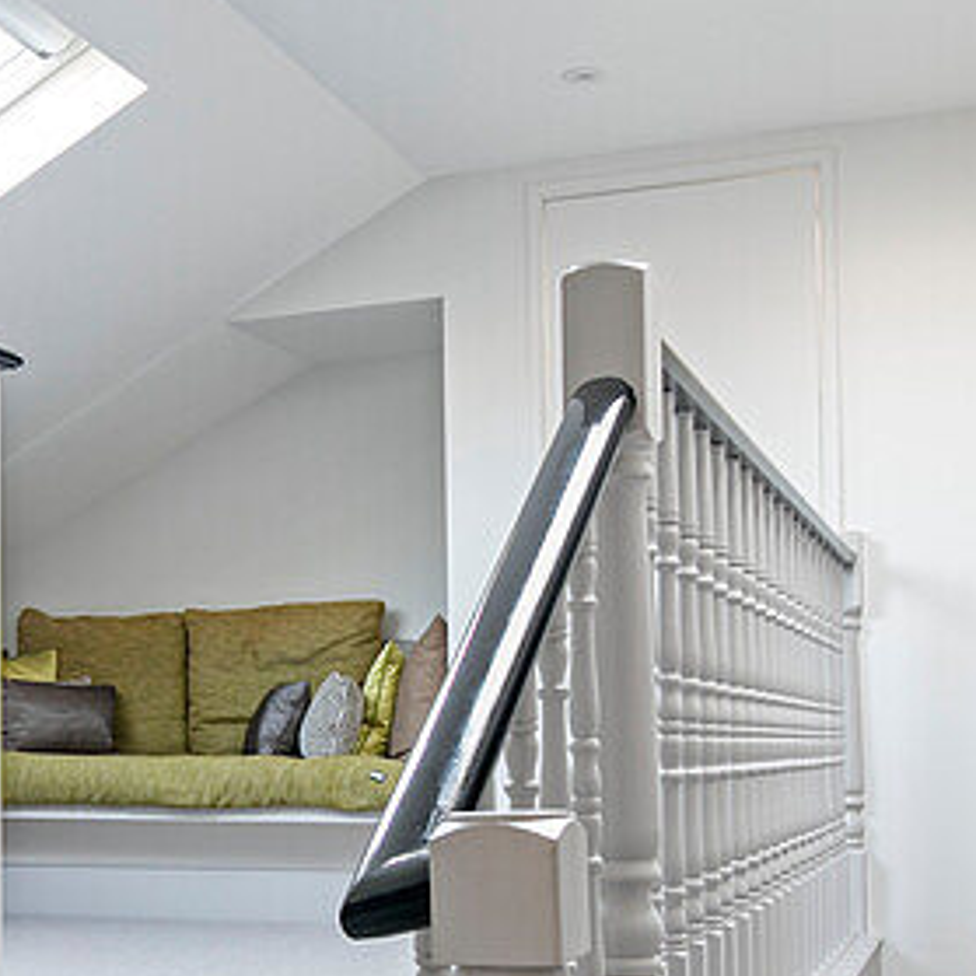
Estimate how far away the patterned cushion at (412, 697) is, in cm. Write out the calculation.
Edges: (434, 618), (401, 759)
True size ≈ 39.3 cm
Apparent size = √((434 − 401)² + (759 − 618)²) = 145 px
Focal length ≈ 1880 px
Depth = focal length × true size / apparent size = 1880 × 39.3 / 145 = 509.5 cm
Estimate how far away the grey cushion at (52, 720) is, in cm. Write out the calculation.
Edges: (0, 715), (116, 715)
True size ≈ 33.2 cm
Apparent size = 116 − 0 = 116 px
Depth = focal length × true size / apparent size = 1880 × 33.2 / 116 = 538.1 cm
